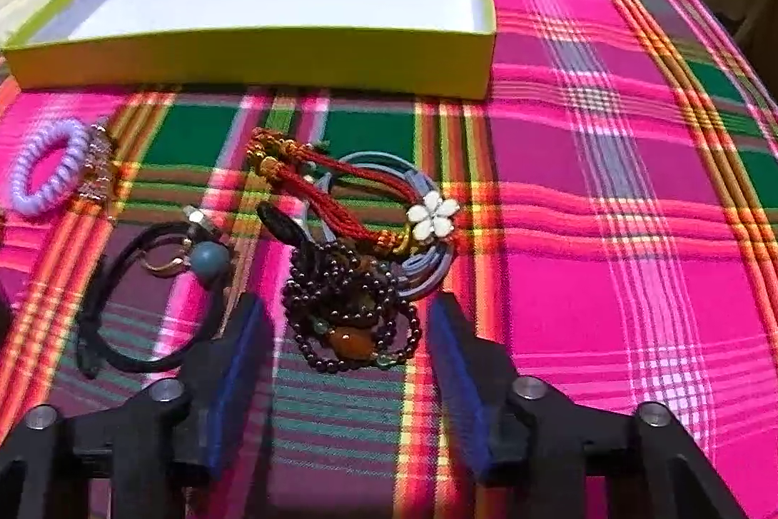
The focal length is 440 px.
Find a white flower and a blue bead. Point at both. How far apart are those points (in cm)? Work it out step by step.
White flower: at (431, 220), depth ≈ 13.1 cm
Blue bead: at (209, 258), depth ≈ 13.1 cm
Difference in the image plane ≈ 6.9 cm
Depth difference = 13.1 - 13.1 = 0.0 cm
Straight-line distance = sqrt(difference in the image plane^2 + depth difference^2) = sqrt(6.9^2 + 0.0^2) = 6.9 cm
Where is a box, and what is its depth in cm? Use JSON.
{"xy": [344, 3], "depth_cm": 24.0}
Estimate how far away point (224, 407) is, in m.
0.071
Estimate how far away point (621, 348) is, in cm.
11.0
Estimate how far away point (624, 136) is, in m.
0.165
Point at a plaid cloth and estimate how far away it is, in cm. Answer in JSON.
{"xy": [649, 239], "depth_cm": 13.3}
